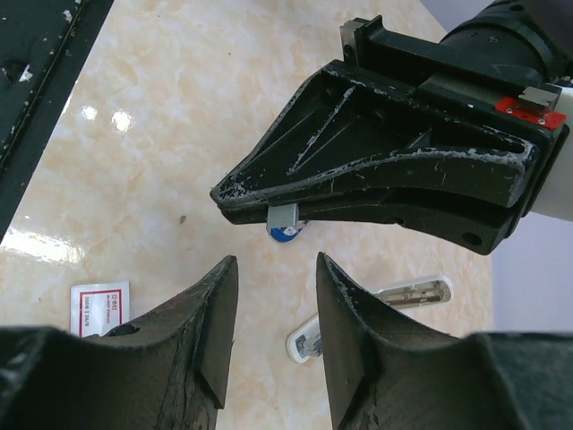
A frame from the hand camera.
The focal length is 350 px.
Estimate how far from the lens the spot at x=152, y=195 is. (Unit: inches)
The spot at x=152, y=195 sits about 11.6 inches away.

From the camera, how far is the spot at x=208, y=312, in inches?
Around 3.5 inches.

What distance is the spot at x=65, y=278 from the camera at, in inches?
About 9.7 inches.

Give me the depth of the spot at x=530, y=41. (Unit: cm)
Roughly 14.5 centimetres from the viewpoint.

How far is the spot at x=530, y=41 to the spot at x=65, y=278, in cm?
Somewhere around 30.1 centimetres.

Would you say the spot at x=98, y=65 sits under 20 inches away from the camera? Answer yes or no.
Yes.

